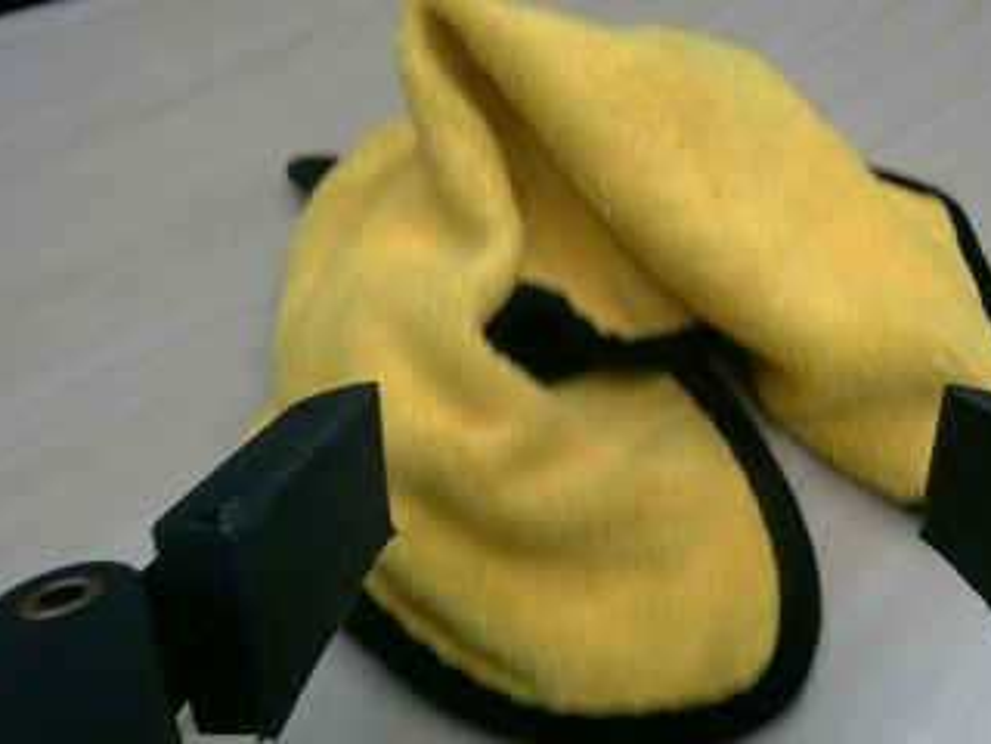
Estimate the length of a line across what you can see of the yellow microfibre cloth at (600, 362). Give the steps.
Real span ≈ 18.6 cm
Edge pixels: (382, 656), (798, 97)
Span in the image = √((798 - 382)² + (656 - 97)²) = 697 px
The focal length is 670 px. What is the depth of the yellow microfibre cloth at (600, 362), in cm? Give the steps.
Depth = focal length × real span / span in the image = 670 × 18.6 / 697 = 17.9 cm
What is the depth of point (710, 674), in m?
0.15
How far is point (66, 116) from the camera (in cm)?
27.2
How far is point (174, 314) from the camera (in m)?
0.21
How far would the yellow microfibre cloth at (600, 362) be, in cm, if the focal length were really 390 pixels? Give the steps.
Depth = focal length × real span / span in the image = 390 × 18.6 / 697 = 10.4 cm
